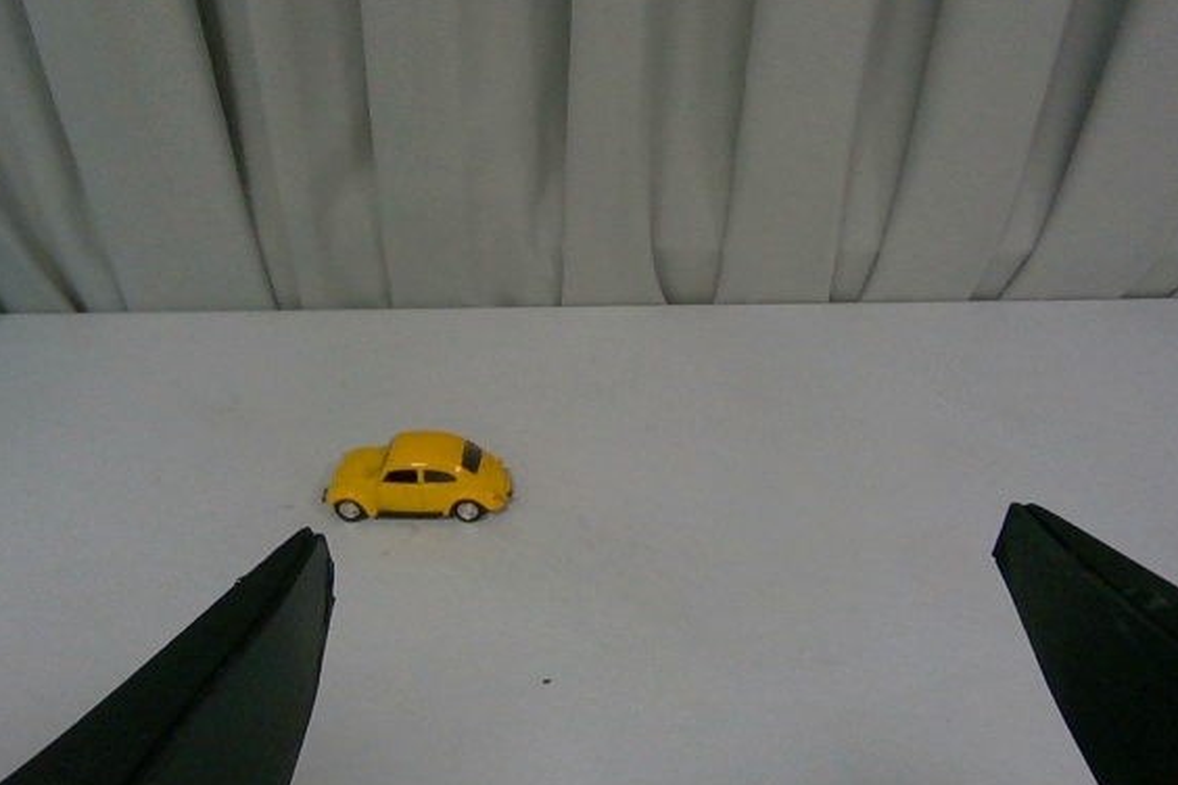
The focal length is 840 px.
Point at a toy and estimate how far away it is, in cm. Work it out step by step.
Location: (420, 483)
Opposite edges: (333, 476), (510, 476)
Span in the image = 510 − 333 = 177 px
True span ≈ 10.0 cm
Distance from the camera = focal length × true span ÷ span in the image = 840 × 10.0 ÷ 177 = 47.5 cm
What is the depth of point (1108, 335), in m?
0.674
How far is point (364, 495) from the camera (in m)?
0.457
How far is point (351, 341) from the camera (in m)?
0.655
